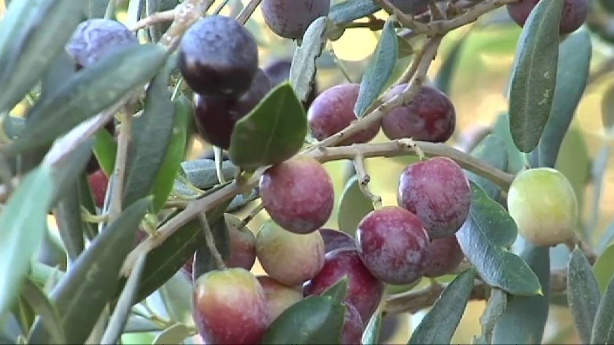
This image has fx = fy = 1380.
gripper aperture needed for the unripe olive at 543,206?
Answer: roughly 0.8 in
I'm curious how wide the green leaf at 82,91 is.
Answer: roughly 0.4 in
Please tell me the depth of the thin twig at 322,157 as seen from the camera.
Answer: roughly 14.5 in
how long is the thin twig at 322,157
Answer: roughly 4.2 in
Depth of the unripe olive at 543,206 from the viewer?
Answer: roughly 16.2 in
how far is it the green leaf at 82,91 to the unripe olive at 543,206
Answer: roughly 6.4 in
What's the distance between the thin twig at 322,157 and the olive stem at 120,167?
Answer: roughly 2.6 in
